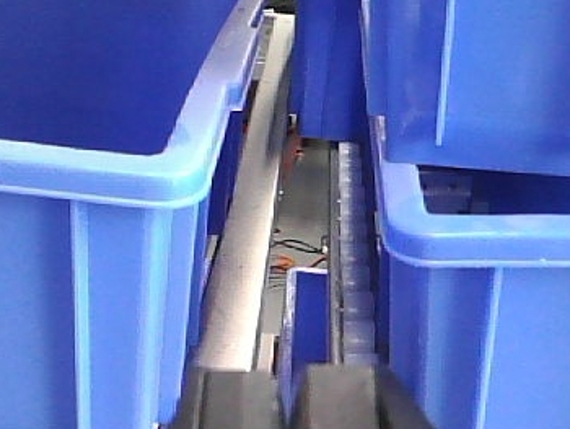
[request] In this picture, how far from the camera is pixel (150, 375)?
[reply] about 36.0 centimetres
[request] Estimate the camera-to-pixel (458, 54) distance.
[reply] about 34.1 centimetres
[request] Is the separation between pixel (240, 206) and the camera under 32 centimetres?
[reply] no
